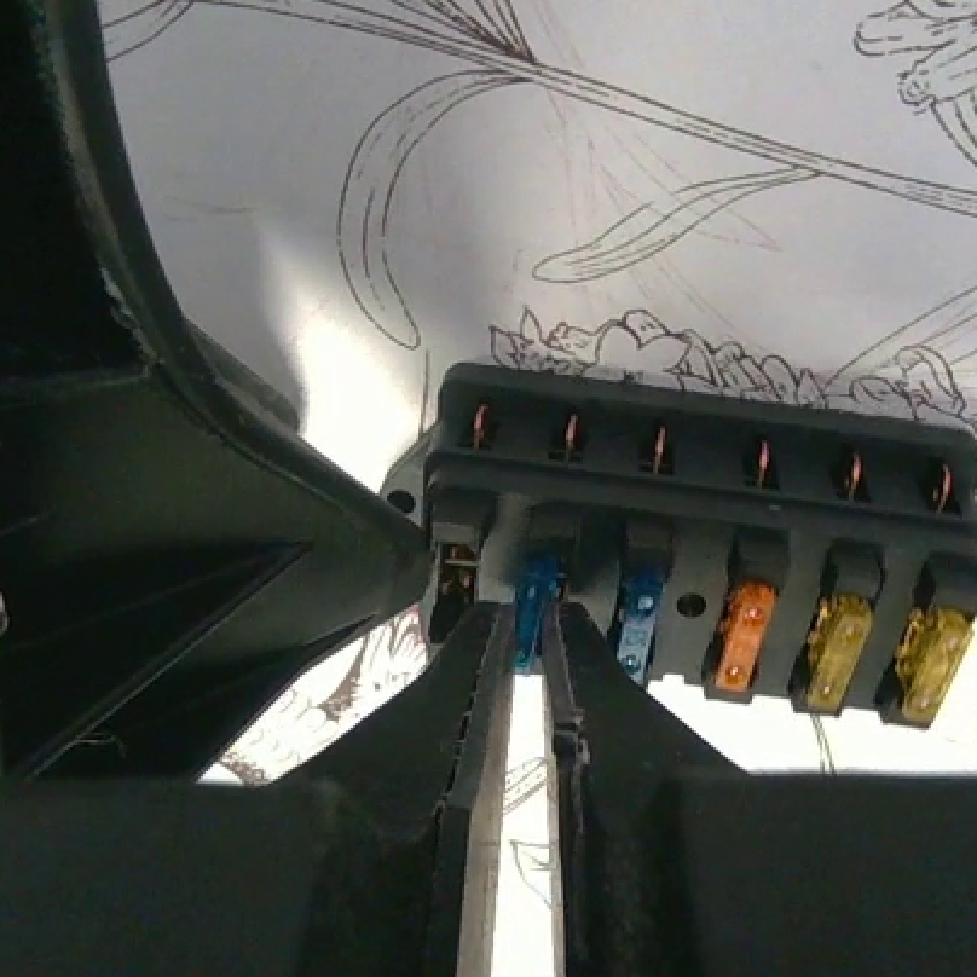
The fuse box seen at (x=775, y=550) is to the right of the end effector, true? Yes or no? Answer: Yes.
I want to know how far the fuse box is from the camera. I need it in cm. No need to be exact. Answer: 15 centimetres.
Horizontally speaking, is the blue fuse seen at (x=644, y=586) right of the tool tip? Yes or no? Answer: Yes.
